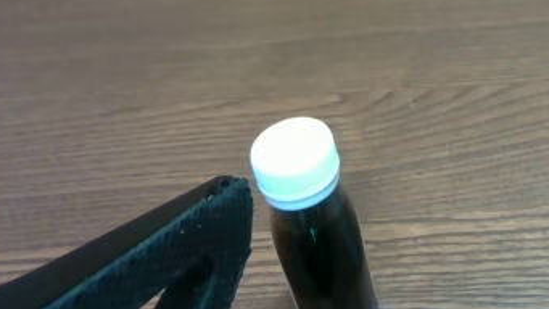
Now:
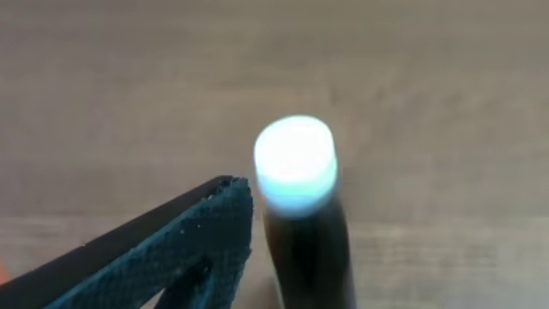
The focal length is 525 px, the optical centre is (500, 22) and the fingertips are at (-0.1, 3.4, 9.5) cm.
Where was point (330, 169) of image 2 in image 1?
[333, 165]
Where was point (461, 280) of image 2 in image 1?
[486, 275]
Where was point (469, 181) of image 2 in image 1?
[488, 171]
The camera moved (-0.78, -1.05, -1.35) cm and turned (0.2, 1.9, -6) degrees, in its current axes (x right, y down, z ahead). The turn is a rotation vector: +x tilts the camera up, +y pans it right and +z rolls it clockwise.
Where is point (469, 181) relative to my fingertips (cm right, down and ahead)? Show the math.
In image 1: (488, 171)
Lens distortion: small
With the camera's turn undone = (488, 171) rotated by (-0.2, -1.9, 6) degrees = (455, 170)
Disparity in x = 455 − 469 = -14 px
Pixels from centre = 455 − 500 = -45 px
Depth = (focal length × move right − pixels from centre × move ahead) ÷ disparity = (525 × (-0.78) − (-45) × (-1.35)) ÷ (-14) = (-409.5 − 60.75) ÷ (-14) = -470.25 ÷ (-14) = 33.6 cm
Right of the camera = (x − centre x) × depth ÷ focal length = (469 − 500) × 33.6 ÷ 525 = -2.0 cm
Down from the camera = (y − centre y) × depth ÷ focal length = (181 − 22) × 33.6 ÷ 525 = 10.2 cm
From the fingertips = (right, down, depth) − fingertips = (-2.0, 10.2, 33.6) − (-0.1, 3.4, 9.5) = (-1.9, 6.8, 24.1) cm
Would the fingertips close on that exact spot? no
